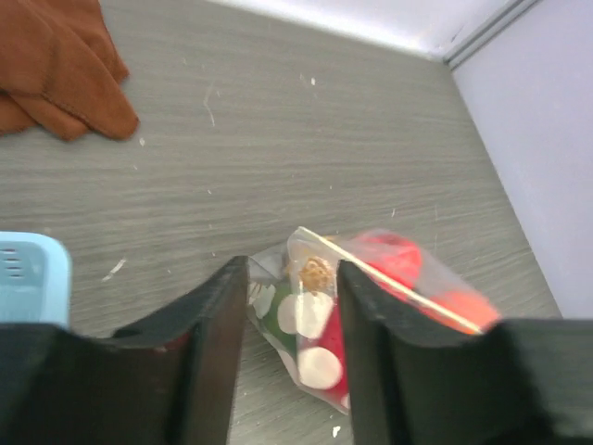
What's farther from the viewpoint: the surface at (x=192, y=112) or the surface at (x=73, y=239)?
The surface at (x=192, y=112) is further.

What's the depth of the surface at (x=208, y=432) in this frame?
It's 0.089 m away.

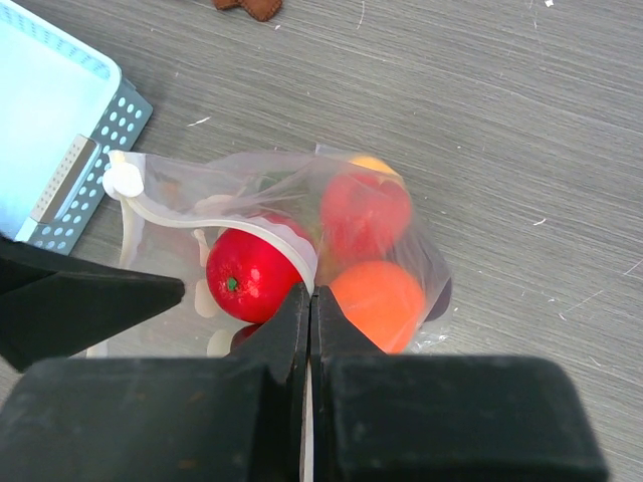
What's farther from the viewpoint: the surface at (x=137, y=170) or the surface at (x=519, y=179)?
The surface at (x=519, y=179) is further.

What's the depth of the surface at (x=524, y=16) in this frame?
It's 0.372 m away.

